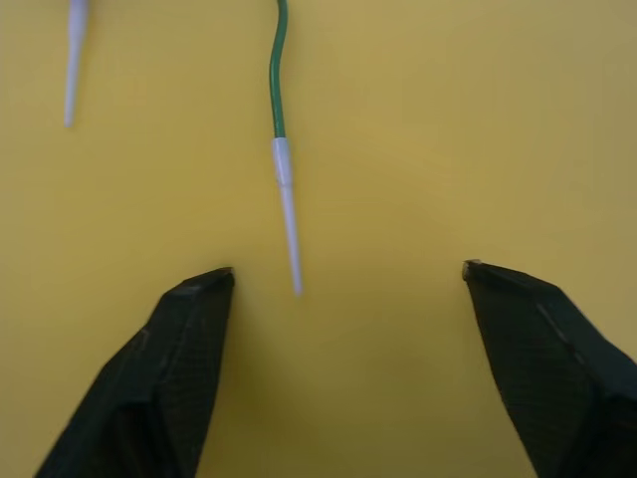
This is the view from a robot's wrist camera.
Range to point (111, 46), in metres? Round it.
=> It's 0.11 metres away.
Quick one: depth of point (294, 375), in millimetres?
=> Roughly 96 millimetres from the viewpoint.
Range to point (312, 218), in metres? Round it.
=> The camera is 0.10 metres from point (312, 218).
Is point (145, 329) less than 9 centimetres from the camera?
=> yes
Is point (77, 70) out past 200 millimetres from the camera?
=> no
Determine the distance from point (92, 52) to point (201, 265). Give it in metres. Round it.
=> Looks like 0.07 metres.
